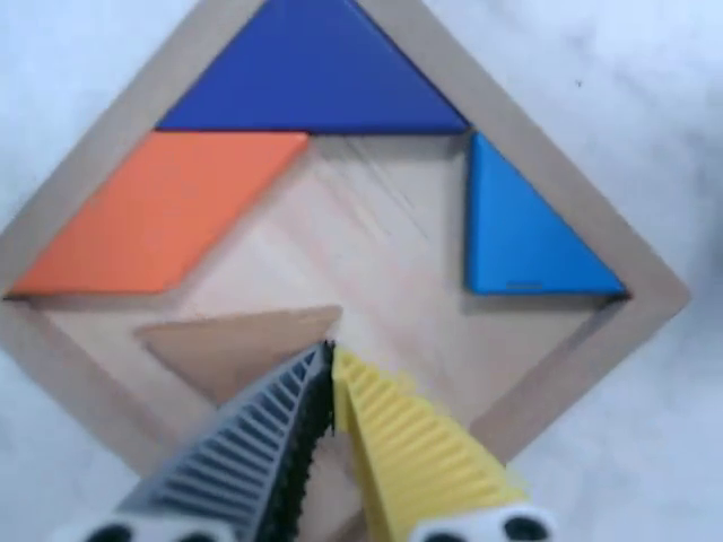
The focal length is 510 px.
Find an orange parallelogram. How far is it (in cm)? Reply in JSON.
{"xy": [158, 210], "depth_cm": 11.9}
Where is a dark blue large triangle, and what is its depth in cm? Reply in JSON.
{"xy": [311, 73], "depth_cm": 11.3}
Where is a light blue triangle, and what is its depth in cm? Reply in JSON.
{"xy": [520, 237], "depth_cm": 11.6}
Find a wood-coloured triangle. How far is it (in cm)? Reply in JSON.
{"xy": [214, 343], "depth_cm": 12.8}
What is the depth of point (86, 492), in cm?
13.5
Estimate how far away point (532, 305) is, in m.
0.13
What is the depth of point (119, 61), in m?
0.12
